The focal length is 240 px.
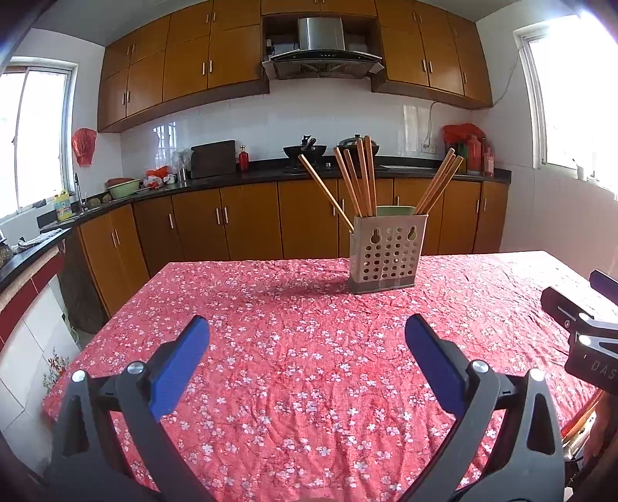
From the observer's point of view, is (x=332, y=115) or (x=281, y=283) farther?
(x=332, y=115)

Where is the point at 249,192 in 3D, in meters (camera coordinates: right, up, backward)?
(-0.373, 0.384, -1.455)

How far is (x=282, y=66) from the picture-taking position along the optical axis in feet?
4.43

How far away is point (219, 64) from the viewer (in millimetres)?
1255

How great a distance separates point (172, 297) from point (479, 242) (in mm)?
2135

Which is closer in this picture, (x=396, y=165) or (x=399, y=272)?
(x=399, y=272)

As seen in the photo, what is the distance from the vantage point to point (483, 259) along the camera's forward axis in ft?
1.71

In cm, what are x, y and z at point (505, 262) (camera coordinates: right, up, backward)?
(55.3, -2.7, -49.5)

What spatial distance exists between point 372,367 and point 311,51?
5.827ft

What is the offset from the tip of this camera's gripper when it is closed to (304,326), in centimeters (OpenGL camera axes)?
(-0.5, -7.6, -21.5)

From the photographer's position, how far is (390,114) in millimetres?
1778

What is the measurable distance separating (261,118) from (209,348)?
77.63 inches

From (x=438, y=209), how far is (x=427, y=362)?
1.75m

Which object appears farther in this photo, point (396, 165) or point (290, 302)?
point (396, 165)

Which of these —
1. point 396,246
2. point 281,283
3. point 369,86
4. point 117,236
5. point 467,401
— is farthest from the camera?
point 369,86

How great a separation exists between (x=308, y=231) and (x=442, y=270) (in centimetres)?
114.9

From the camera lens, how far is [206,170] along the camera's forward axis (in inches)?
72.43

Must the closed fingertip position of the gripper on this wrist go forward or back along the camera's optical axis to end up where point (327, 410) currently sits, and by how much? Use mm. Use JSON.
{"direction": "forward", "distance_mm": 79}

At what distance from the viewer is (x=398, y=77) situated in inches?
52.87

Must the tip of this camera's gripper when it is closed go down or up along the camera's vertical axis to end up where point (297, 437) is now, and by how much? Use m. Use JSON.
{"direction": "down", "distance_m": 0.145}

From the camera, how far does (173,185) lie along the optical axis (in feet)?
5.52

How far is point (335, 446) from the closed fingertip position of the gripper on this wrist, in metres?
0.16

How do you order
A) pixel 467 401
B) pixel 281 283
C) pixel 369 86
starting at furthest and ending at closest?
pixel 369 86, pixel 281 283, pixel 467 401

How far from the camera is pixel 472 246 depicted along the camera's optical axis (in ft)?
5.44

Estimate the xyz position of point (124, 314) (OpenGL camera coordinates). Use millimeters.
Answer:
(-359, -122, -351)

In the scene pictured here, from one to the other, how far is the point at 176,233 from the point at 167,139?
1.03 metres

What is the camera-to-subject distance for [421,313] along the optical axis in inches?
13.76
